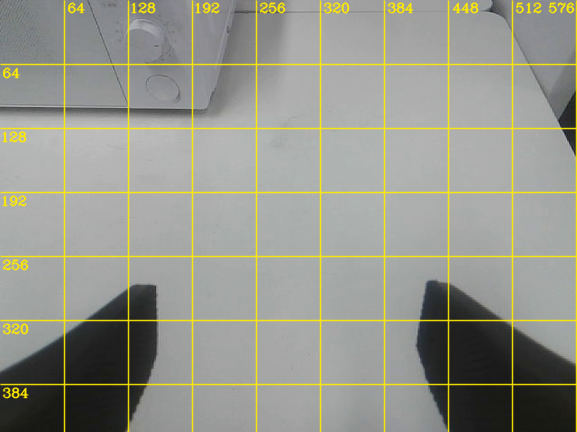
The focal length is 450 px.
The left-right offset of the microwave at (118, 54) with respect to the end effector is 16.9 cm left.
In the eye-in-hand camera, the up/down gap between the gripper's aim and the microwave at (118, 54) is 4.4 cm up.
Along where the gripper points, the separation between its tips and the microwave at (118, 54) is 39.6 cm.
